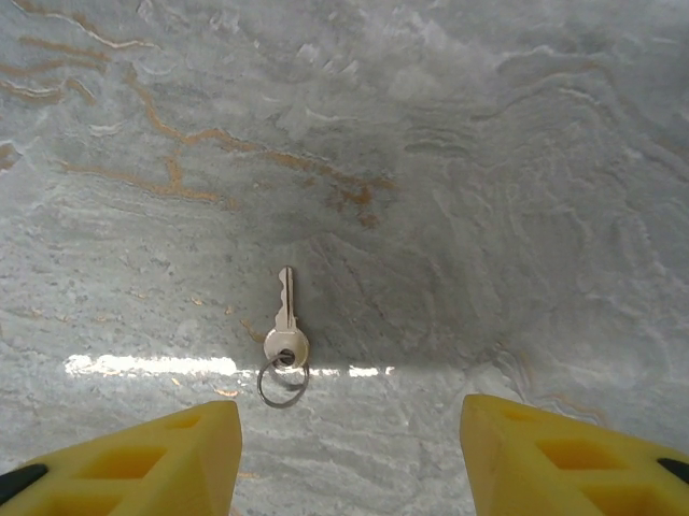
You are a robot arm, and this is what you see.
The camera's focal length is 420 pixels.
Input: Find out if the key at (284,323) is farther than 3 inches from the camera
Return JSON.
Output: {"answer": true}
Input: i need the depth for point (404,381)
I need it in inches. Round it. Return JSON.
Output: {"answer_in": 5}
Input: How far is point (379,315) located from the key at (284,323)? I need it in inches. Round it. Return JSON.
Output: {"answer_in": 1}
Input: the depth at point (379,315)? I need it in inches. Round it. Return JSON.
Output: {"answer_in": 5}
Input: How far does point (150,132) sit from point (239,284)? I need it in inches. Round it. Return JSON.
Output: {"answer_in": 2}
